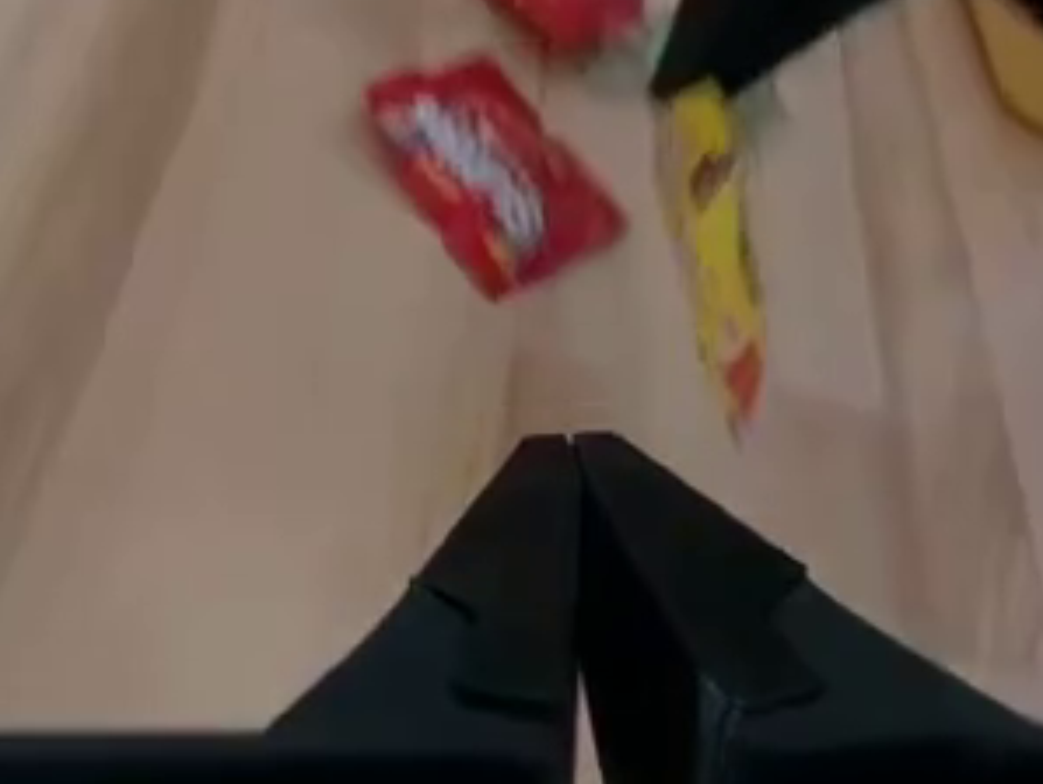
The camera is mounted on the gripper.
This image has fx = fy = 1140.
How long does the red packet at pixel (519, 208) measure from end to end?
approx. 0.080 m
